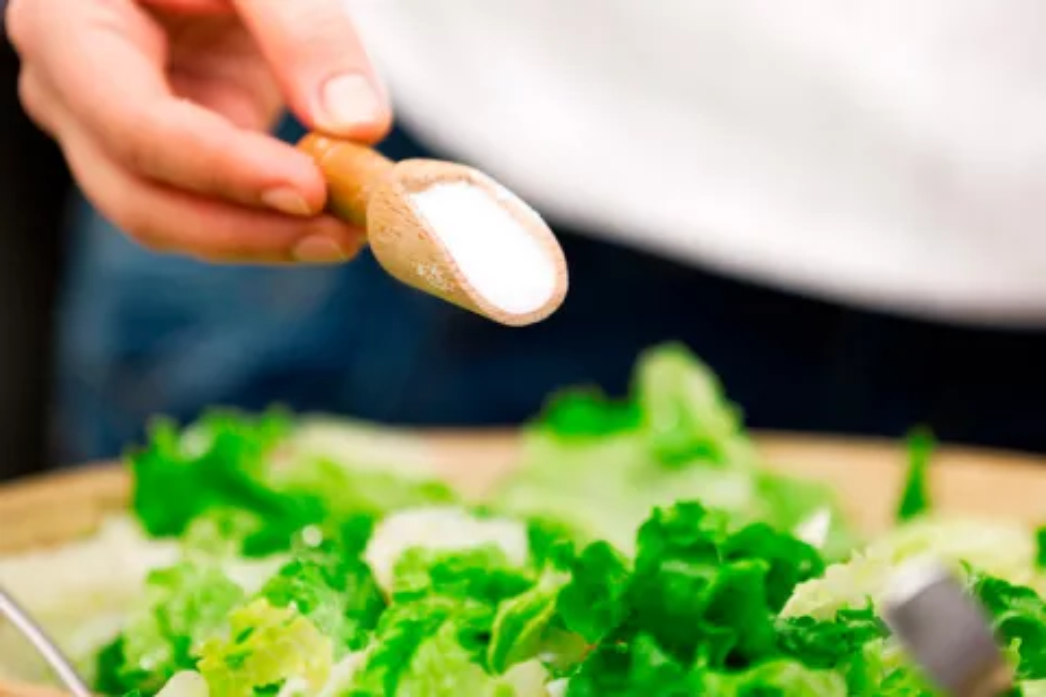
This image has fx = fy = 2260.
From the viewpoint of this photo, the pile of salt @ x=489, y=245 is 518 millimeters away.
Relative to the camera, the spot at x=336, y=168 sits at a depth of 566 millimeters.
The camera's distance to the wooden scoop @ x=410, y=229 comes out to 513 millimeters.
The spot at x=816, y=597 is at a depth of 532 millimeters.
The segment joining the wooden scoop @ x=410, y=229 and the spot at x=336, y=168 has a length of 60 millimeters.
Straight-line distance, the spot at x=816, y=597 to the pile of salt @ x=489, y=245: 113 millimeters.
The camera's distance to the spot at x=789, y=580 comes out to 539 millimeters.
